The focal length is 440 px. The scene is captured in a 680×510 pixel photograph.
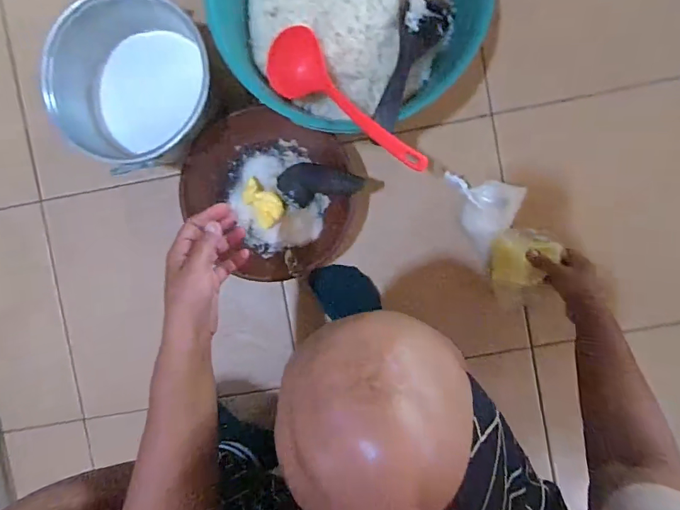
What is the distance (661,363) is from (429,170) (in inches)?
26.42

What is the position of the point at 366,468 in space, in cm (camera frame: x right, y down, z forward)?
(1.6, 13.1, 26.8)

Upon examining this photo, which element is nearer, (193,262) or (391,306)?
(193,262)

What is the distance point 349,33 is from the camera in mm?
610

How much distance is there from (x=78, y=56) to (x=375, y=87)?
0.431 meters

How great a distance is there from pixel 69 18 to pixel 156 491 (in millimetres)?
602

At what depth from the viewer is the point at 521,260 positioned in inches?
26.66

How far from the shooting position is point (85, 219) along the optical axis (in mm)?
815

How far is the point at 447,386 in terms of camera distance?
0.949 feet

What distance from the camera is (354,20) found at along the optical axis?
0.609 meters

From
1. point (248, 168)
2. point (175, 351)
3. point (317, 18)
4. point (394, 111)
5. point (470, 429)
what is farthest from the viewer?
point (248, 168)

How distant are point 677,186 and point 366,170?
0.609 metres

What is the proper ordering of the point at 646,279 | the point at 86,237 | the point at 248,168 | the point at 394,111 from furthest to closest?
the point at 646,279
the point at 86,237
the point at 248,168
the point at 394,111

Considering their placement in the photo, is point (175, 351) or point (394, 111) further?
point (394, 111)

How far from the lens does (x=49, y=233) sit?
2.497 feet

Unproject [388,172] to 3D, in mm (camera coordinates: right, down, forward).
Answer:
(80, -139, 732)

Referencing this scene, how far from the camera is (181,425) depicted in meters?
0.395

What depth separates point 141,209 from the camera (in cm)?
89.6

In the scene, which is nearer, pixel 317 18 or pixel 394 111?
pixel 394 111

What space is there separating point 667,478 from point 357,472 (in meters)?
0.349

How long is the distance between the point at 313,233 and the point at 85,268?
0.463m

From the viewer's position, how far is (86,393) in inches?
31.48

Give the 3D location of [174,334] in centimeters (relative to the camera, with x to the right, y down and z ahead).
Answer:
(-15.8, 7.6, 41.2)
